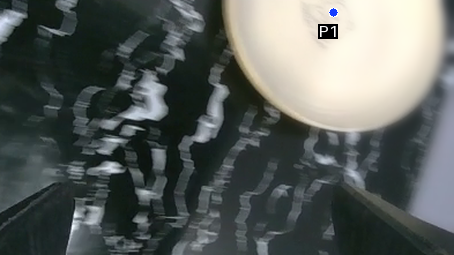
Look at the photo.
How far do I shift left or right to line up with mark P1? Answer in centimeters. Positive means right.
+11.3

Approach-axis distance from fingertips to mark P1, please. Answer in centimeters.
25.5

